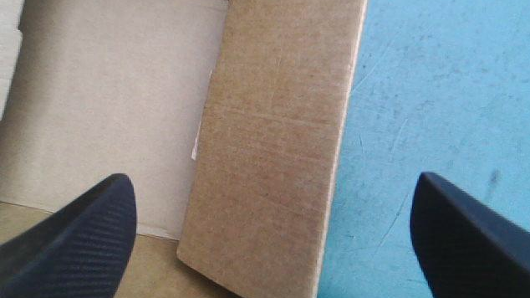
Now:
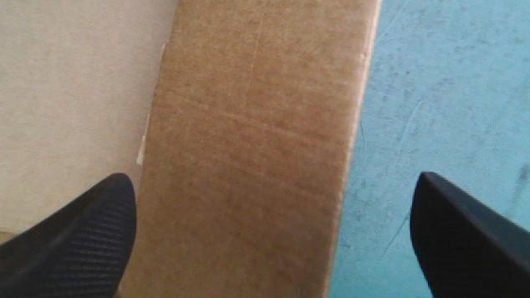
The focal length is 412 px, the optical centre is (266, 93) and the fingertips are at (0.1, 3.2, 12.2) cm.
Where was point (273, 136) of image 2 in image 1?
[290, 125]
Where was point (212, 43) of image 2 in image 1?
[247, 66]
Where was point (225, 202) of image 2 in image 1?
[257, 175]
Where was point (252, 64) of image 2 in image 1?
[275, 78]
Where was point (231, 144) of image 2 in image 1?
[261, 134]
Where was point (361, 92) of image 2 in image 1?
[348, 89]
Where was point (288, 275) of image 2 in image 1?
[301, 215]
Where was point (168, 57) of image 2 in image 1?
[214, 79]
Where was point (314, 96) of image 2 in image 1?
[317, 95]
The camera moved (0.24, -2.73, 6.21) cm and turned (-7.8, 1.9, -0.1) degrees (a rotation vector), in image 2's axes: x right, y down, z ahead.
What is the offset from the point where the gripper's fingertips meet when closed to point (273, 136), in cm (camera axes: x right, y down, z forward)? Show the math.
In image 1: (290, 125)
Lens distortion: small
Corrected for the turn = (290, 125) rotated by (7.8, -1.9, 0.1) degrees = (276, 69)
Disparity in y = 69 - 136 = -67 px
Pixels from centre = 69 - 93 = -24 px
Depth = (focal length * move down - pixels from centre * move ahead) / disparity = (412 * (-2.73) - (-24) * 6.21) / (-67) = (-1124.76 - (-149.04)) / (-67) = -975.72 / (-67) = 14.6 cm
Right of the camera = (x - centre x) * depth / focal length = (273 - 266) * 14.6 / 412 = 0.2 cm
Down from the camera = (y - centre y) * depth / focal length = (136 - 93) * 14.6 / 412 = 1.5 cm
From the fingertips = (right, down, depth) - fingertips = (0.2, 1.5, 14.6) - (0.1, 3.2, 12.2) = (0.1, -1.7, 2.4) cm
Between the fingers? no
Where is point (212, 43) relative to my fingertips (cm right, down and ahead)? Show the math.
In image 1: (247, 66)
Lens distortion: small
Corrected for the turn = (247, 66) rotated by (7.8, -1.9, 0.1) degrees = (233, 9)
Disparity in y = 9 - 43 = -34 px
Pixels from centre = 9 - 93 = -84 px
Depth = (focal length * move down - pixels from centre * move ahead) / disparity = (412 * (-2.73) - (-84) * 6.21) / (-34) = (-1124.76 - (-521.64)) / (-34) = -603.12 / (-34) = 17.7 cm
Right of the camera = (x - centre x) * depth / focal length = (212 - 266) * 17.7 / 412 = -2.3 cm
Down from the camera = (y - centre y) * depth / focal length = (43 - 93) * 17.7 / 412 = -2.1 cm
From the fingertips = (right, down, depth) - fingertips = (-2.3, -2.1, 17.7) - (0.1, 3.2, 12.2) = (-2.4, -5.3, 5.5) cm
Between the fingers? no
